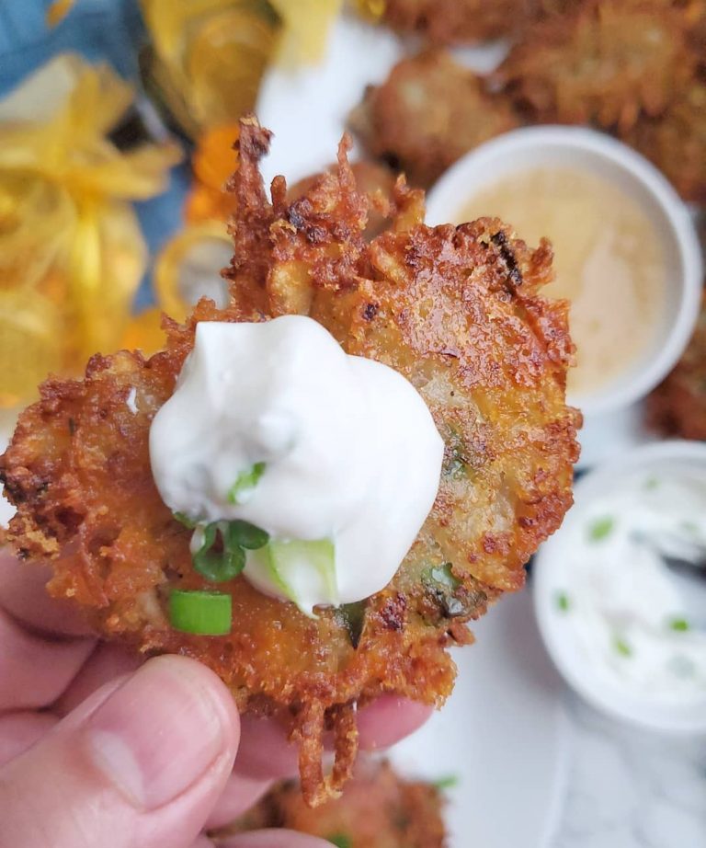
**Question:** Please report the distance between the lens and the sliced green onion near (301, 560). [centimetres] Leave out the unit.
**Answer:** 18.1

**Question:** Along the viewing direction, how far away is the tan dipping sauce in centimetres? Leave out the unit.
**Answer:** 29.3

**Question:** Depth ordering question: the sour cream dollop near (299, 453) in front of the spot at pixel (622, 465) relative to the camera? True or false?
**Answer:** true

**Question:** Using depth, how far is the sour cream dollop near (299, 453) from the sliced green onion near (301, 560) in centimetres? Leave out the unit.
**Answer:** 1.7

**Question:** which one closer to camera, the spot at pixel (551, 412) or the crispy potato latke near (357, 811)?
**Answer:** spot at pixel (551, 412)

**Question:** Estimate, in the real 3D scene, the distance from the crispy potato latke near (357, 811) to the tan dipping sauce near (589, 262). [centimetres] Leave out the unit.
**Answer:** 13.2

